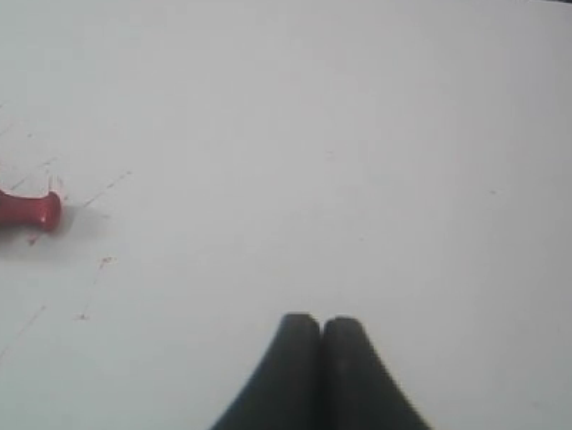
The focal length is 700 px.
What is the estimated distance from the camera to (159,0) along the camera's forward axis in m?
0.59

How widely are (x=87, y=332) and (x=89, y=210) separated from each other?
0.274 feet

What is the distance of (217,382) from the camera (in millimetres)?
304

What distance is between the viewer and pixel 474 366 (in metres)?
0.32

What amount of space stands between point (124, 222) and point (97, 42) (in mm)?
205

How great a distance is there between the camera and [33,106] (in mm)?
454

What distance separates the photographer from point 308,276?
355 mm

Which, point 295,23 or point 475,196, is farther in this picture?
point 295,23

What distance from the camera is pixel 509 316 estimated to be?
1.126 feet

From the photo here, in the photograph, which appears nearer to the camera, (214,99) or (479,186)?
(479,186)

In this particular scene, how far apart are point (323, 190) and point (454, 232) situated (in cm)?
7.9

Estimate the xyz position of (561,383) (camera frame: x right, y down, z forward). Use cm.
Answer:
(12.3, 7.5, 31.4)

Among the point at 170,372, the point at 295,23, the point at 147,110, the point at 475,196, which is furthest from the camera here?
the point at 295,23

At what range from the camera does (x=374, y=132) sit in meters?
0.46

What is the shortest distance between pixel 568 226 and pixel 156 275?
232 millimetres

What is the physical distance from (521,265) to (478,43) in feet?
0.89

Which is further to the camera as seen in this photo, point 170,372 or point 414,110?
point 414,110

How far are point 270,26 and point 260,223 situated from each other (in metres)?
0.24

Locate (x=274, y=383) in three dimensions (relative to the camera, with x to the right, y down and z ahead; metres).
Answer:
(-0.001, 0.022, 0.092)

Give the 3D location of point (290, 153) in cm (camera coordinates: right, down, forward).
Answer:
(0.3, -3.8, 43.5)

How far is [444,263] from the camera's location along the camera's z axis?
1.210ft

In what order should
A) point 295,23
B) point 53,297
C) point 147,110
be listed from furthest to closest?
point 295,23
point 147,110
point 53,297

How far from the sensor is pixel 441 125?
474 mm
